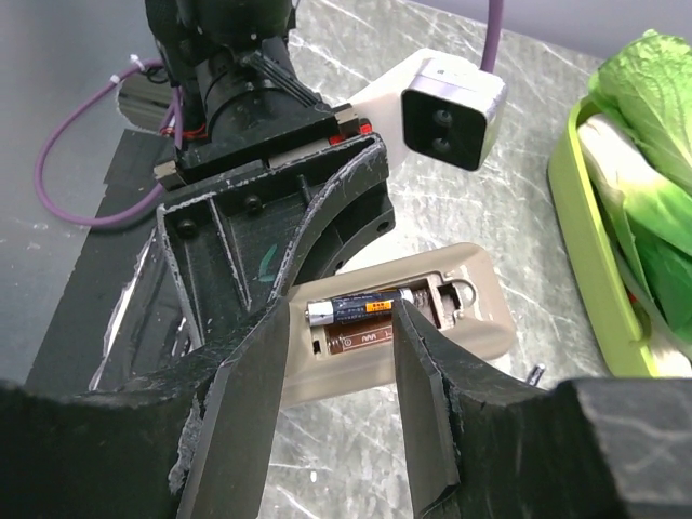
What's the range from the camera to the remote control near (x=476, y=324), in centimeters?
~16.8 cm.
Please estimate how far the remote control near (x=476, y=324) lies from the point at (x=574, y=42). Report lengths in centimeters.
~63.5 cm.
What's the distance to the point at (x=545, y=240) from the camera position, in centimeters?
~49.1 cm.
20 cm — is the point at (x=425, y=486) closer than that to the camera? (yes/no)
Yes.
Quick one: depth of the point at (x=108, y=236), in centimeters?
~40.1 cm.
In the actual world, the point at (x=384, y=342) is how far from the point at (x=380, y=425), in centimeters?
~25.5 cm.
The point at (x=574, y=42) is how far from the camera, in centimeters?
~62.3 cm.
